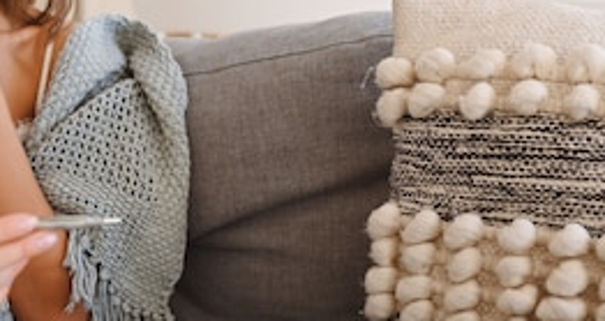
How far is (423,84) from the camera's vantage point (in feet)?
3.51

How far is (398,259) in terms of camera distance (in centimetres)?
109

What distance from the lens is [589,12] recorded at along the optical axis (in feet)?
3.56

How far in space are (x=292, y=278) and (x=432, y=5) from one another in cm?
32

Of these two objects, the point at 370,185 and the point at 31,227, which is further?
the point at 370,185

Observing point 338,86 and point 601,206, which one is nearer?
point 601,206

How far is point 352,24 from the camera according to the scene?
1.30 meters

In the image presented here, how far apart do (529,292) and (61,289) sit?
0.44 m

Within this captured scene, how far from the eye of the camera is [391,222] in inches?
42.5

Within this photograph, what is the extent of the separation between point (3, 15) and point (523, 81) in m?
0.60

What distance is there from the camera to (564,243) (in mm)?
993

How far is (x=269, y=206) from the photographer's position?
4.16ft

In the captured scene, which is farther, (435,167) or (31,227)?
(435,167)

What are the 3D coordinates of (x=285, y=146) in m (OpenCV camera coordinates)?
(-0.02, -0.01, 1.26)

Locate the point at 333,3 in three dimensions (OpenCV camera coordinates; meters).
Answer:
(0.05, -0.26, 2.13)

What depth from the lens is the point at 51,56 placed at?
4.30ft

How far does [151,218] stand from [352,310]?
0.22m

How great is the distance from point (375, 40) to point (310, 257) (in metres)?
0.22

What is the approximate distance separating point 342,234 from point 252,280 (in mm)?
108

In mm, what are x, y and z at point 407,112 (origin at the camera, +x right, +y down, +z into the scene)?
(87, -40, 1088)

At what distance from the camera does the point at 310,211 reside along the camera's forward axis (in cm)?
126
